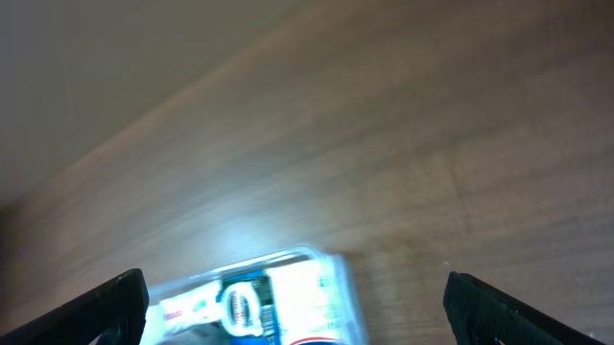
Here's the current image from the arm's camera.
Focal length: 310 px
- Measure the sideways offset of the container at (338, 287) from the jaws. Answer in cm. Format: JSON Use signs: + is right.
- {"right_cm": 3.4}
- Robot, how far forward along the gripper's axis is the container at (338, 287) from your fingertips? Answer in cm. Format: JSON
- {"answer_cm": 17.1}
